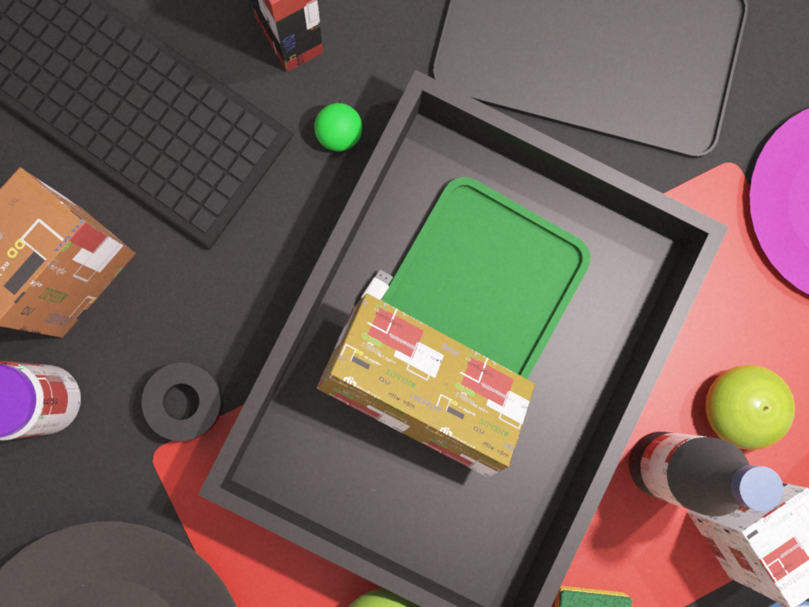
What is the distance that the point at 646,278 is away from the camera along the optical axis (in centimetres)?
93.1

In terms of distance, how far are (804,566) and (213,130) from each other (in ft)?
2.017

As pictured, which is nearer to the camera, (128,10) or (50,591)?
(50,591)

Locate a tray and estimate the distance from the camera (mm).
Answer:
(490, 275), 922 mm

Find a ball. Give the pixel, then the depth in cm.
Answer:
(338, 127), 89.2 cm

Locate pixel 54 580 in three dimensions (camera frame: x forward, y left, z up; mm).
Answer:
(879, 304, -241)

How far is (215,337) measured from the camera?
0.913 meters

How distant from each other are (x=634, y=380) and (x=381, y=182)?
11.26 inches

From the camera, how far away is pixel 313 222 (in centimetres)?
92.6

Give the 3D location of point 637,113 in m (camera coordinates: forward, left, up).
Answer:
(0.945, -0.218, 0.178)

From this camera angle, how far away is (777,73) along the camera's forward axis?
0.958 m

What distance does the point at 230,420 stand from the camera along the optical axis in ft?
2.972

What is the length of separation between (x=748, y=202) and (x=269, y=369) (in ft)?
1.542

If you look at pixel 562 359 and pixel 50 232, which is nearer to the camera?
pixel 50 232

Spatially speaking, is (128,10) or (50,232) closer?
(50,232)

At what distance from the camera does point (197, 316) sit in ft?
2.999

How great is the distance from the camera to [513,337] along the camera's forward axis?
0.918 meters

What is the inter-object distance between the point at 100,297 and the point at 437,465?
1.112 feet

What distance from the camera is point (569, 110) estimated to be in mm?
943
